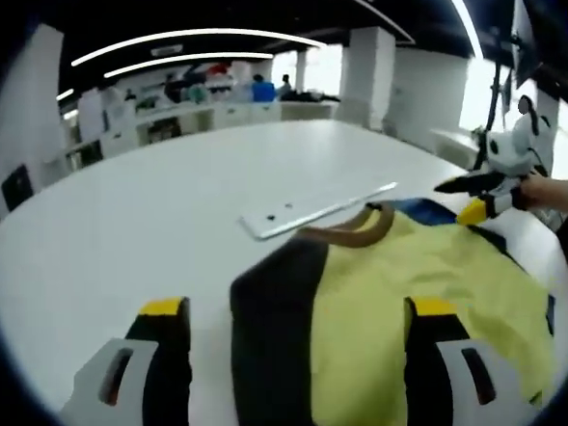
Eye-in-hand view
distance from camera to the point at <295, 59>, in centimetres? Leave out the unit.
462.7
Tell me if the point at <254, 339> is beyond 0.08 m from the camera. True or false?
True.
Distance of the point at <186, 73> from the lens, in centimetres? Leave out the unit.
412.8
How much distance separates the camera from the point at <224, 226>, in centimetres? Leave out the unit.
23.1
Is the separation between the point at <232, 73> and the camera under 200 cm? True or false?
False.
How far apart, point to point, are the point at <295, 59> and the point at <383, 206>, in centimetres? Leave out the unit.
619.0
